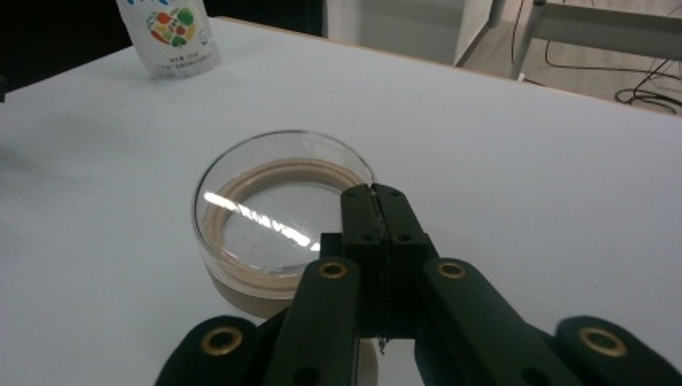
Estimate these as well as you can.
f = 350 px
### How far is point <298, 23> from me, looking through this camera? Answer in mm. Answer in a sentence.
The depth at point <298, 23> is 1511 millimeters.

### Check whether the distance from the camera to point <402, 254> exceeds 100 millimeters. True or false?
false

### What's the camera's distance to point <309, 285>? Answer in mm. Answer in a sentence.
In this image, the depth of point <309, 285> is roughly 67 millimeters.

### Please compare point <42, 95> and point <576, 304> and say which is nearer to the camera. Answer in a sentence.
Of the two, point <42, 95> and point <576, 304>, the one nearest the camera is point <576, 304>.

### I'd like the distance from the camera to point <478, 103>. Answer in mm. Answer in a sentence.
Point <478, 103> appears at a camera distance of 390 millimeters.

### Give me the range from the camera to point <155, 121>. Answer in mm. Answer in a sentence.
Point <155, 121> sits 381 millimeters from the camera.

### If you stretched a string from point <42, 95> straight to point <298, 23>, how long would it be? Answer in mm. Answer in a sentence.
The distance separating point <42, 95> and point <298, 23> is roughly 1263 millimeters.

